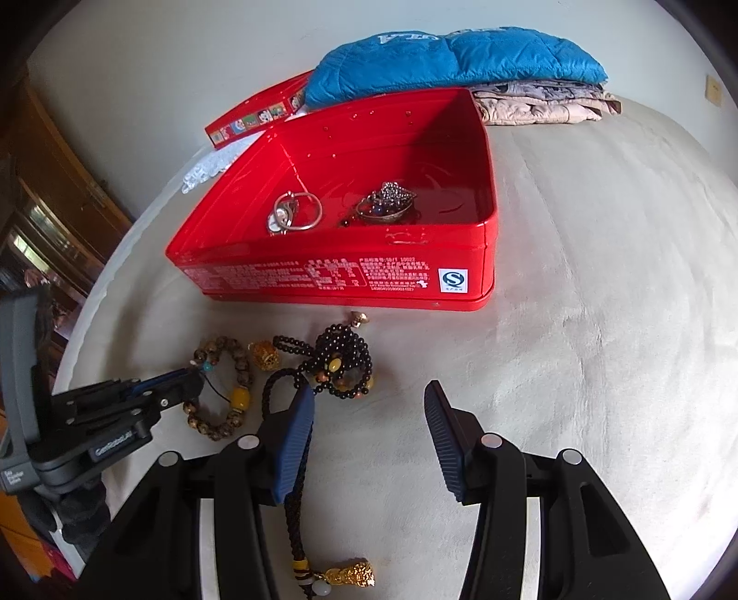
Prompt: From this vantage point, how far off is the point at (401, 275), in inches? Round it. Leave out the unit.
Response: 6

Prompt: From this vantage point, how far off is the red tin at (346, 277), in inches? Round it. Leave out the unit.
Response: 6

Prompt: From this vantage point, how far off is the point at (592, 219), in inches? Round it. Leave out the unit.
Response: 7

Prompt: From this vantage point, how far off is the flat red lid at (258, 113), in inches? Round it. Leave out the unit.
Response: 16

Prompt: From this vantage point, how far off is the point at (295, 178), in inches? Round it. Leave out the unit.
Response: 13

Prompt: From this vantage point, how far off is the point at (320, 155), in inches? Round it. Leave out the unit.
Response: 13

